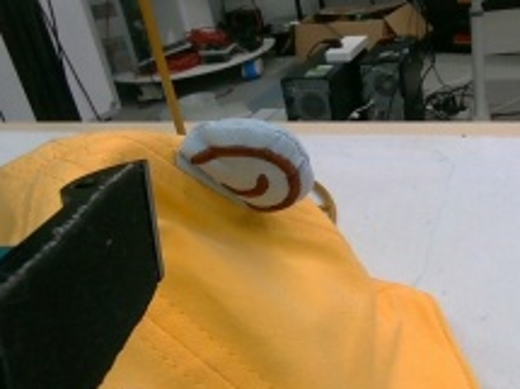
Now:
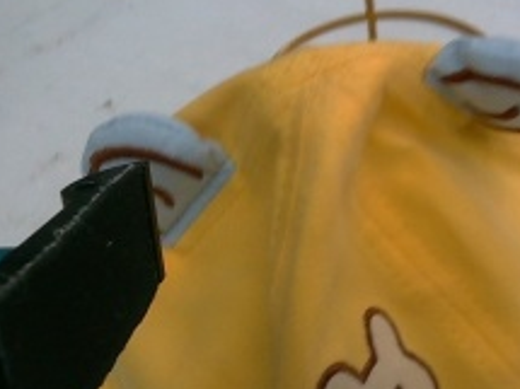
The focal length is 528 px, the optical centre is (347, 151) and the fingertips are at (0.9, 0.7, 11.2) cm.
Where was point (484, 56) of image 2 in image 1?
[219, 131]
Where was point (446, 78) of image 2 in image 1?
[194, 159]
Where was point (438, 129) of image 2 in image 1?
[209, 217]
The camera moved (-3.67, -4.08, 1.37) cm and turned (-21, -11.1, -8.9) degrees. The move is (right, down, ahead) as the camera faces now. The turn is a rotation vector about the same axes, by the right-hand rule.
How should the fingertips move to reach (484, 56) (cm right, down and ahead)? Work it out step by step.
In image 1: (219, 131)
Lens distortion: small
Corrected for the turn = (219, 131) rotated by (21, 11.1, 8.9) degrees = (338, -85)
Shift in x = 338 - 484 = -146 px
Pixels from centre = 338 - 347 = -9 px
Depth = (focal length · move right - pixels from centre · move ahead) / shift = (528 · (-3.67) - (-9) · 1.37) / (-146) = (-1937.76 - (-12.33)) / (-146) = -1925.43 / (-146) = 13.2 cm
Right of the camera = (x - centre x) · depth / focal length = (484 - 347) · 13.2 / 528 = 3.4 cm
Down from the camera = (y - centre y) · depth / focal length = (56 - 151) · 13.2 / 528 = -2.4 cm
Offset = (right, down, depth) - fingertips = (3.4, -2.4, 13.2) - (0.9, 0.7, 11.2) = (2.5, -3.1, 2.0) cm
Between the fingers? no
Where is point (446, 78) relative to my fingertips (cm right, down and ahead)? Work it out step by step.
In image 1: (194, 159)
Lens distortion: small
Corrected for the turn = (194, 159) rotated by (21, 11.1, 8.9) degrees = (310, -56)
Shift in x = 310 - 446 = -136 px
Pixels from centre = 310 - 347 = -37 px
Depth = (focal length · move right - pixels from centre · move ahead) / shift = (528 · (-3.67) - (-37) · 1.37) / (-136) = (-1937.76 - (-50.69)) / (-136) = -1887.07 / (-136) = 13.9 cm
Right of the camera = (x - centre x) · depth / focal length = (446 - 347) · 13.9 / 528 = 2.6 cm
Down from the camera = (y - centre y) · depth / focal length = (78 - 151) · 13.9 / 528 = -1.9 cm
Offset = (right, down, depth) - fingertips = (2.6, -1.9, 13.9) - (0.9, 0.7, 11.2) = (1.7, -2.6, 2.7) cm
Between the fingers? no
